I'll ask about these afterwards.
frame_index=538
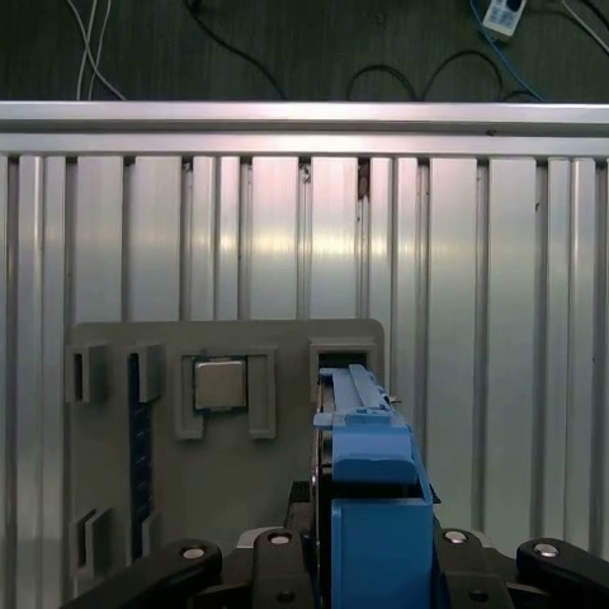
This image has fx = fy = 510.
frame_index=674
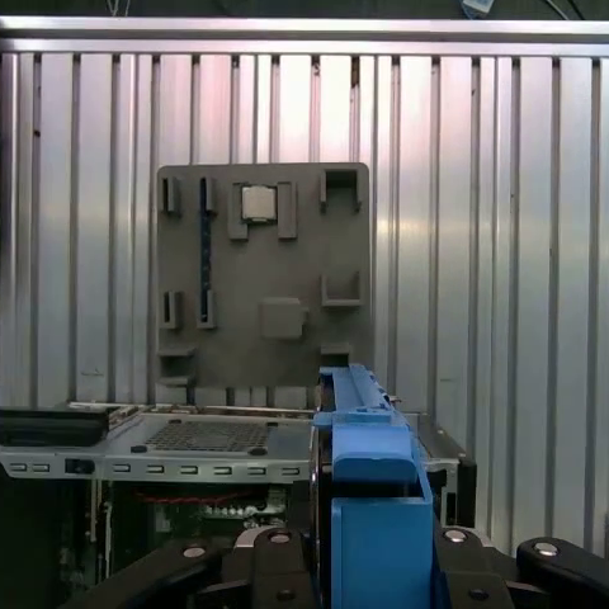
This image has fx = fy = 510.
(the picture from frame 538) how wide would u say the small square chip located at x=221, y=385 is 3.3 cm
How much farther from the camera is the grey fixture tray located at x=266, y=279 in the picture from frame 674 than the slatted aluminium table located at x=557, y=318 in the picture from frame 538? 15.5 cm
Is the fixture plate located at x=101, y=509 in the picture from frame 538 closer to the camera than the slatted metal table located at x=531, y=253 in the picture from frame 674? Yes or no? yes
